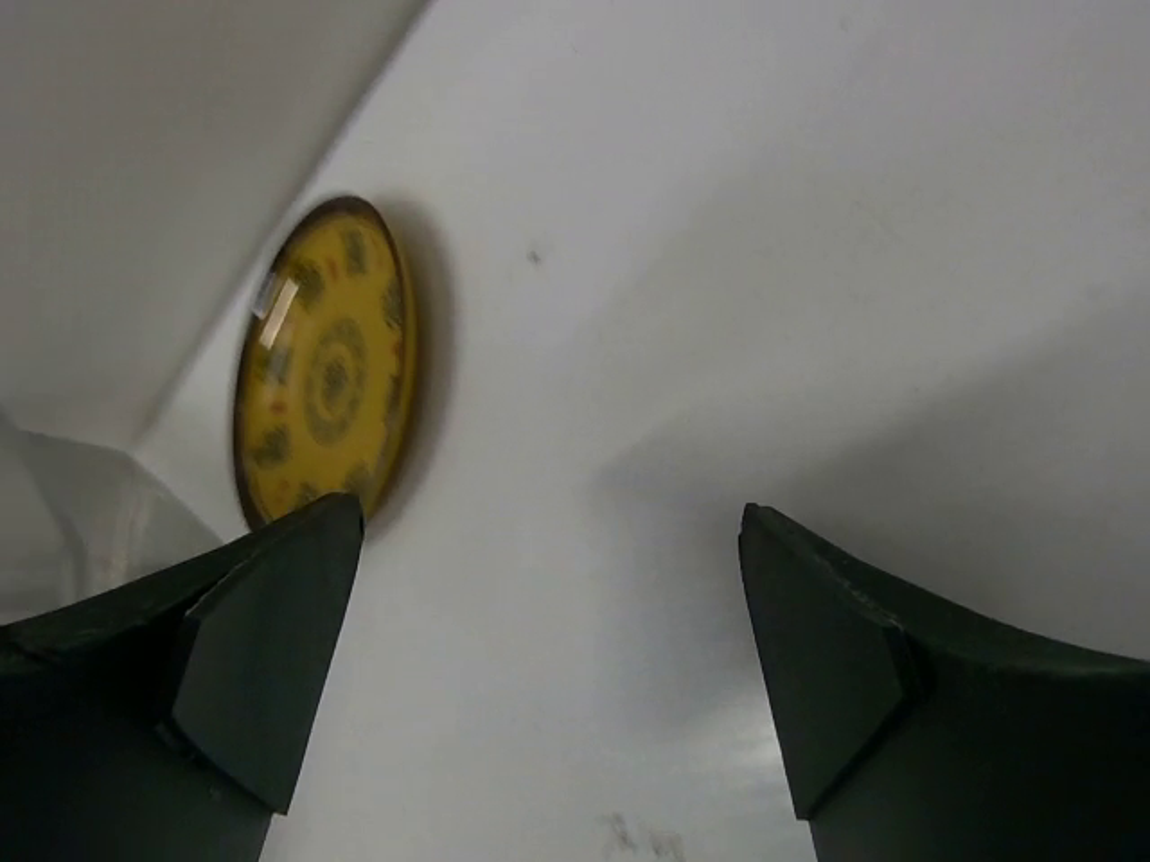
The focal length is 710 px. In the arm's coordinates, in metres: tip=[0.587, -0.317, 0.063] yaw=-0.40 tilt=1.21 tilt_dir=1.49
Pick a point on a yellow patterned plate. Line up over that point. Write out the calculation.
Yellow patterned plate: pixel (326, 385)
Where the gripper would land: (655, 529)
Gap right in the image ~ -0.170 m
Gap up in the image ~ 0.070 m
Image right, in the arm's axes = (cos(yaw), sin(yaw)) = (cos(-0.40), sin(-0.40)) = (0.921, -0.389)
Image up, in the arm's axes = (-sin(yaw), cos(yaw)) = (0.389, 0.921)
Move = gap right * image right + gap up * image up = -0.170 * (0.921, -0.389) + 0.070 * (0.389, 0.921) = (-0.129, 0.131) m
Goal = tip + move = (0.587, -0.317) + (-0.129, 0.131) = (0.458, -0.186) m
Distance to move = sqrt((-0.129)**2 + 0.131**2) = 0.184 m
Lined up already (within 0.02 m)? 0.184 >= 0.02, so no
